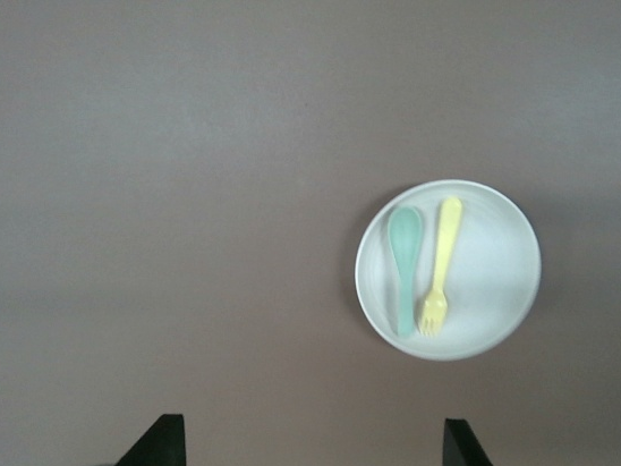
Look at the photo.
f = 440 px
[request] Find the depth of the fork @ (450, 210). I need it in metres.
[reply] 0.47
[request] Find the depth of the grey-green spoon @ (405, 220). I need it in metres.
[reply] 0.47
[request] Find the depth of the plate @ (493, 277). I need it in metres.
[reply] 0.49
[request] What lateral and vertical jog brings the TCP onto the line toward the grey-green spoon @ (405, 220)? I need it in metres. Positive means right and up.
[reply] (+0.08, +0.10)
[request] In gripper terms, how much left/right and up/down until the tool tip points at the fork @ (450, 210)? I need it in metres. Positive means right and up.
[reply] (+0.13, +0.11)
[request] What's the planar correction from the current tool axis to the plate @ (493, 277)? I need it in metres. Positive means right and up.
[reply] (+0.18, +0.03)
